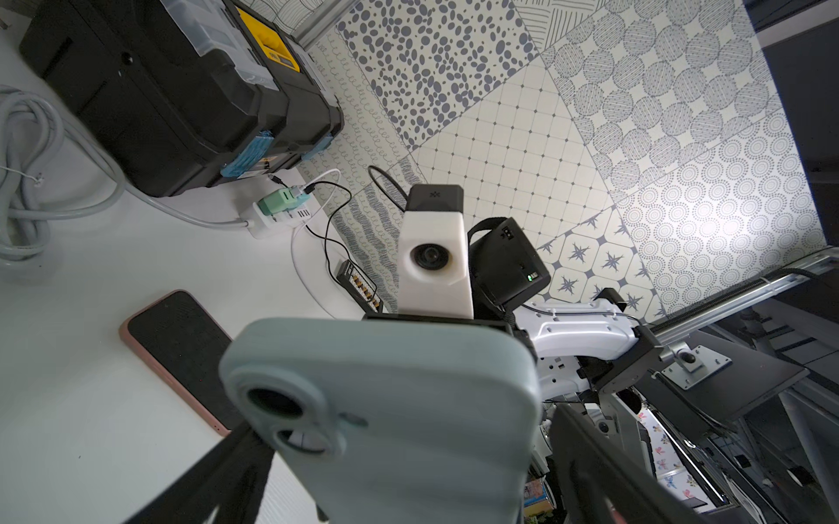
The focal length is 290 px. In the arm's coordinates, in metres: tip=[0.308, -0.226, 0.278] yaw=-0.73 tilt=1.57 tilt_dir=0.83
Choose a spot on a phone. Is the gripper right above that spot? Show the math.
Phone: pixel (173, 333)
Where the gripper would land: below the image
Gap right in the image ≈ -0.048 m
Gap up in the image ≈ 0.161 m
Image right, in the arm's axes = (cos(yaw), sin(yaw)) = (cos(-0.73), sin(-0.73)) = (0.745, -0.667)
Image up, in the arm's axes = (-sin(yaw), cos(yaw)) = (0.667, 0.745)
Move = gap right × image right + gap up × image up = -0.048 × (0.745, -0.667) + 0.161 × (0.667, 0.745) = (0.072, 0.152) m
Goal = tip + move = (0.308, -0.226) + (0.072, 0.152) = (0.380, -0.074) m
Length of the move = √(0.072² + 0.152²) = 0.168 m
Lined up (within 0.02 m)? 0.168 ≥ 0.02, so no
